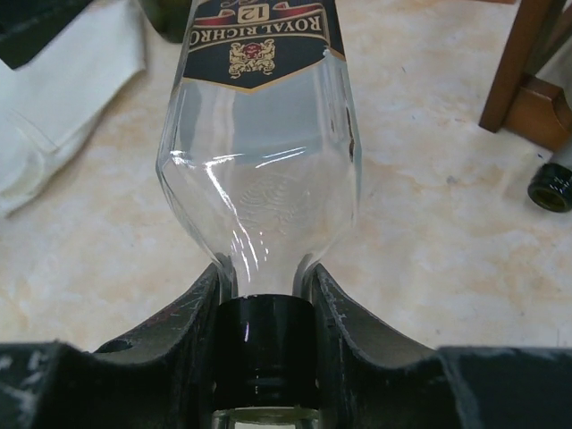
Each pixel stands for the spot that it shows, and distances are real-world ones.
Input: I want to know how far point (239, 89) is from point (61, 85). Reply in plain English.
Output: I'd say 38.0 cm.
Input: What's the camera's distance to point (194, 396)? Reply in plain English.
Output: 8.2 cm, roughly.
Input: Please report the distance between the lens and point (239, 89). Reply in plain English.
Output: Point (239, 89) sits about 11.8 cm away.
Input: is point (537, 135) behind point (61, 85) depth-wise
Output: no
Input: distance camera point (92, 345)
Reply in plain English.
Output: 28.1 cm or so.
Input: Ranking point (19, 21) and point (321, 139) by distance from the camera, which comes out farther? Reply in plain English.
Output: Point (19, 21) is further away.
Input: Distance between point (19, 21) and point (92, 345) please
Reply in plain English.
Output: Close to 21.6 cm.
